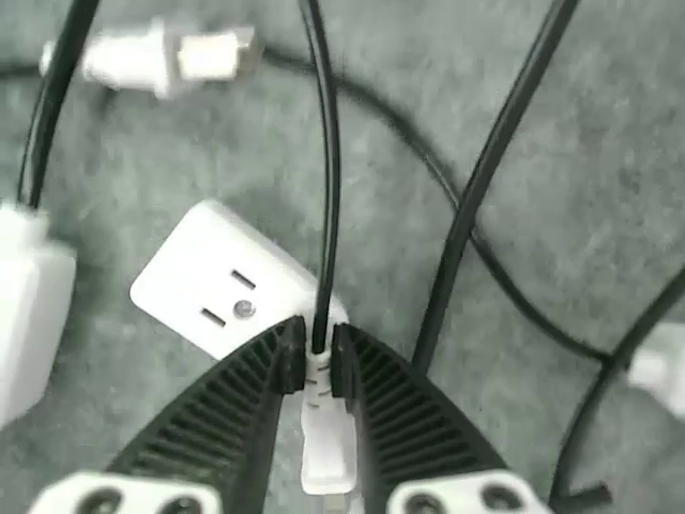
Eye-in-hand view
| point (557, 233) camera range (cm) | 14 |
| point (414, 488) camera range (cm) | 8 |
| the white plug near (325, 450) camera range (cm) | 14 |
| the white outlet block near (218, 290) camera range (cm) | 13 |
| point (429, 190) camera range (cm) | 14 |
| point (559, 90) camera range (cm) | 13 |
